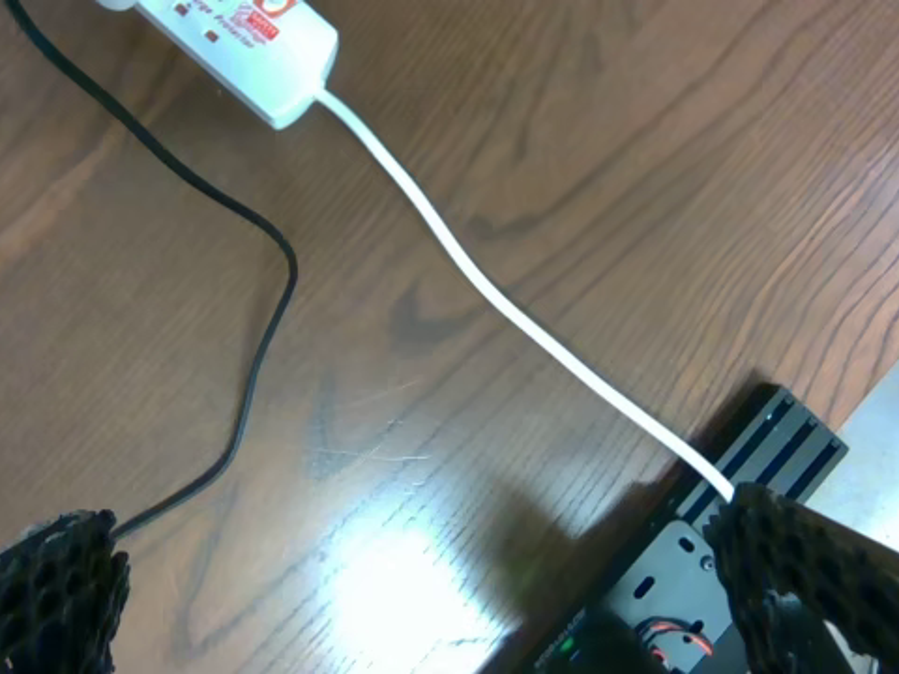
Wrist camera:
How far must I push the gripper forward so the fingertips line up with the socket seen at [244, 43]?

0.301 m

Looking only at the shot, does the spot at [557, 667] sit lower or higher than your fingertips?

Lower

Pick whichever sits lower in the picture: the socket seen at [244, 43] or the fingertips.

The fingertips

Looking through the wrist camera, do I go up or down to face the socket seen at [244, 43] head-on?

Up

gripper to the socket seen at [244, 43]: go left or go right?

Left

